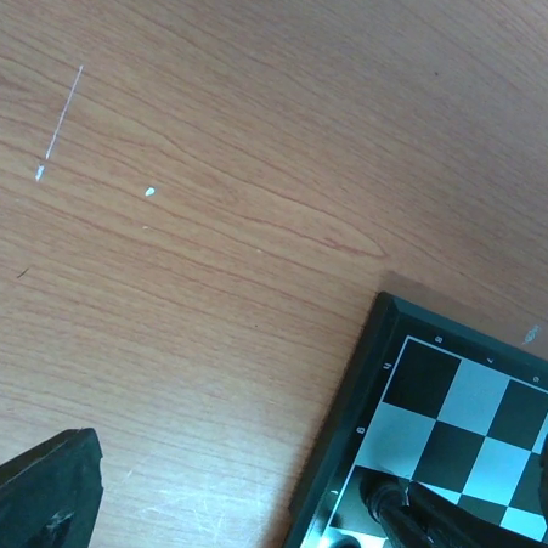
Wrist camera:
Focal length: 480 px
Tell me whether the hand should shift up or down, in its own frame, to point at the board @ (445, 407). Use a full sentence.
In the gripper's frame, the vertical direction toward the board @ (445, 407) is down.
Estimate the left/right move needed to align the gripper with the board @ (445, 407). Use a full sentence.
Measured sideways from the fingers, the position of the board is 60 millimetres right.
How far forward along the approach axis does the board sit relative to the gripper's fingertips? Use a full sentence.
Along the gripper's pointing direction, the board lies ahead of the fingertips by 111 millimetres.
